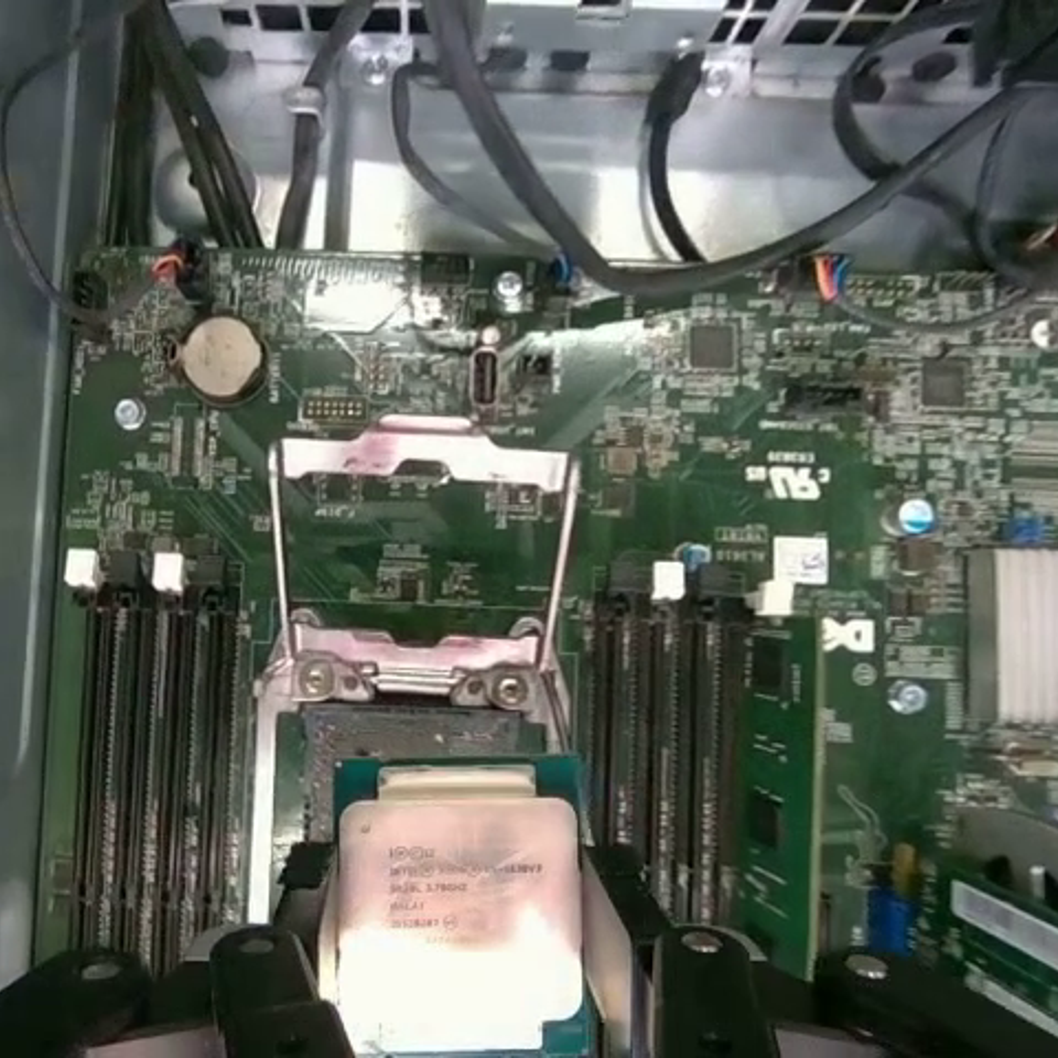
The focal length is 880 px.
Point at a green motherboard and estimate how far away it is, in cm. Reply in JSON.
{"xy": [774, 728], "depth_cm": 19.2}
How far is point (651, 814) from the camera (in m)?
0.210
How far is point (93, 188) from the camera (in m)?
0.234
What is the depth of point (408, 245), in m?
0.237
